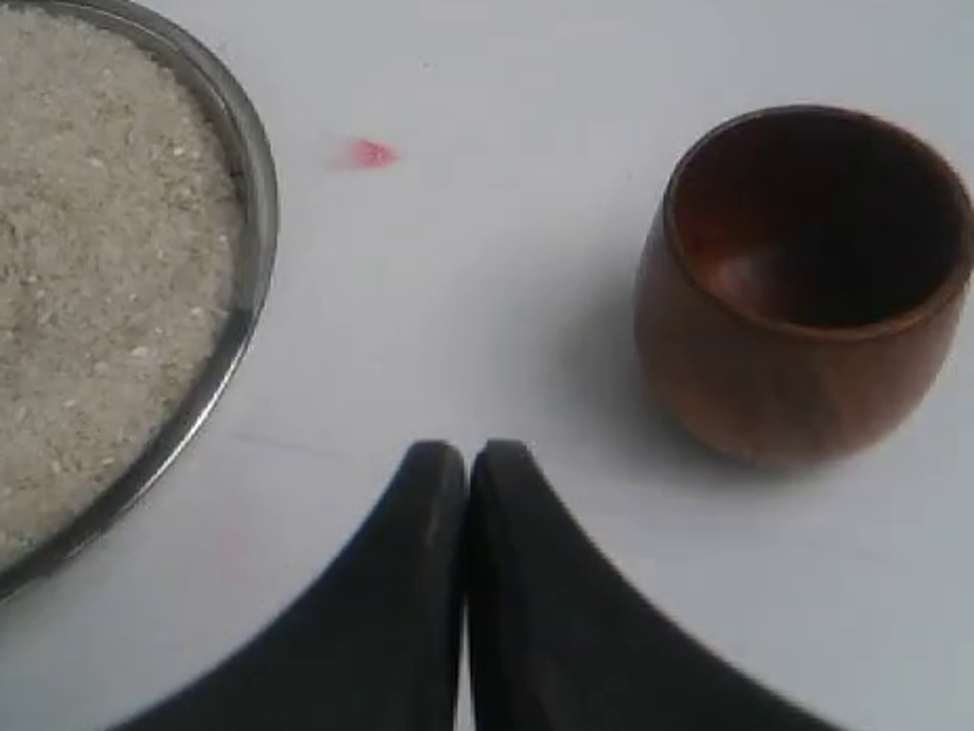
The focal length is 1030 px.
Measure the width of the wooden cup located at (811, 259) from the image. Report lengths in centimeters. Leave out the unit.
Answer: 6.8
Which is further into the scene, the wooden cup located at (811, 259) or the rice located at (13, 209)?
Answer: rice
